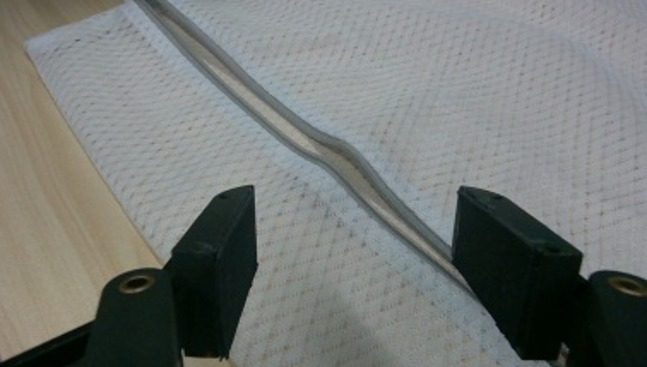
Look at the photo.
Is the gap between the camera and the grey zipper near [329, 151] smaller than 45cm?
Yep

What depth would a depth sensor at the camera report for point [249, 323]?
13.8cm

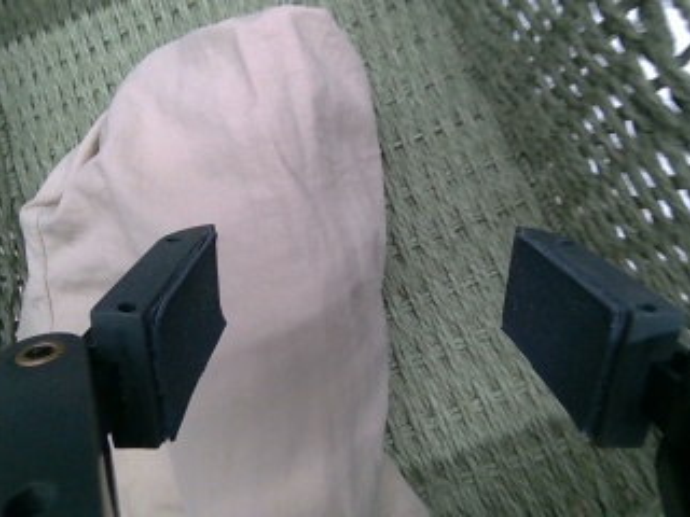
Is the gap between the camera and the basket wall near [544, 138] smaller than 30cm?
Yep

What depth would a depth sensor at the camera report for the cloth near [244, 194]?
14.6cm

